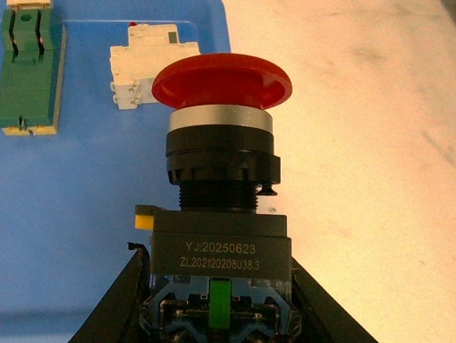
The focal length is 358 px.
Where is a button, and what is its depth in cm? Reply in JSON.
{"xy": [221, 181], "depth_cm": 8.2}
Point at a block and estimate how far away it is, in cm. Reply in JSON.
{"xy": [29, 73], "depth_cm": 29.5}
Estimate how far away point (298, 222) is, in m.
0.291
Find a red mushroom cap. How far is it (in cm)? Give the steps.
Location: (222, 82)
Edges: (154, 81), (291, 81)
Span in the image = 291 - 154 = 137 px
Actual span: about 3.3 cm
Distance = focal length * actual span / span in the image = 358 * 3.3 / 137 = 8.6 cm
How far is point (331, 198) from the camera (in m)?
0.302
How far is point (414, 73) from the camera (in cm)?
36.4
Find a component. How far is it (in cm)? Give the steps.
Location: (150, 67)
Edges: (113, 96), (177, 26)
Span in the image = sqrt((177 - 113)^2 + (96 - 26)^2) = 95 px
Actual span: about 8.6 cm
Distance = focal length * actual span / span in the image = 358 * 8.6 / 95 = 32.4 cm
